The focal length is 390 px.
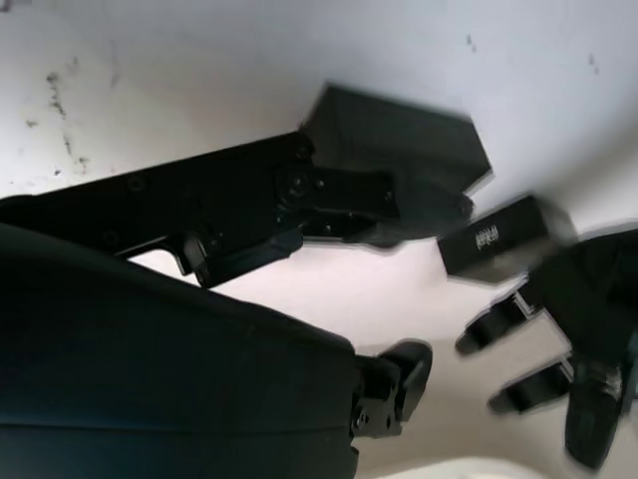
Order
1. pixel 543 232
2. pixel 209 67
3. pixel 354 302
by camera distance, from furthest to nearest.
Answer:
pixel 354 302, pixel 543 232, pixel 209 67

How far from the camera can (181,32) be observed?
0.471ft

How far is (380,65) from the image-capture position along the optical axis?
0.173 meters

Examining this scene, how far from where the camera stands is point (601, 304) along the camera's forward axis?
0.220 m

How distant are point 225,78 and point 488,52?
0.387 feet

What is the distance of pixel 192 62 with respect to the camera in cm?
15.5

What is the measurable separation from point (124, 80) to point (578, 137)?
0.847 ft

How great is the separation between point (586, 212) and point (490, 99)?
220mm

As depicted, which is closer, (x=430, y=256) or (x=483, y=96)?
(x=483, y=96)

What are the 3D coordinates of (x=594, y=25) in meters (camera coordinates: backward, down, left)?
(-0.172, -0.095, -0.118)

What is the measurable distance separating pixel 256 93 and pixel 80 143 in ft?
0.279

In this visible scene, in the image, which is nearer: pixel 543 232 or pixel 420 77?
pixel 420 77

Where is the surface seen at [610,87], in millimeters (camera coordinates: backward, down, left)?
(-210, -83, -153)

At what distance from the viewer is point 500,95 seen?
203 millimetres

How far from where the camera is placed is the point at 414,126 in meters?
0.186

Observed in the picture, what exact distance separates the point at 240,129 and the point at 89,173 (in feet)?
0.264

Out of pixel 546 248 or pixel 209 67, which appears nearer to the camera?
pixel 209 67

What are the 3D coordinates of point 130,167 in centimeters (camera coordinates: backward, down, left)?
(-19.8, -3.7, 10.0)

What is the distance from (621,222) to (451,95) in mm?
314

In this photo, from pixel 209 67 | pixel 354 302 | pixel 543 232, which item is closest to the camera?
pixel 209 67

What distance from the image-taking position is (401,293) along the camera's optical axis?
0.489 metres

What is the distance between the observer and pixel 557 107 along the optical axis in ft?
0.716

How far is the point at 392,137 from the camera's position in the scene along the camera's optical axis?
0.175m
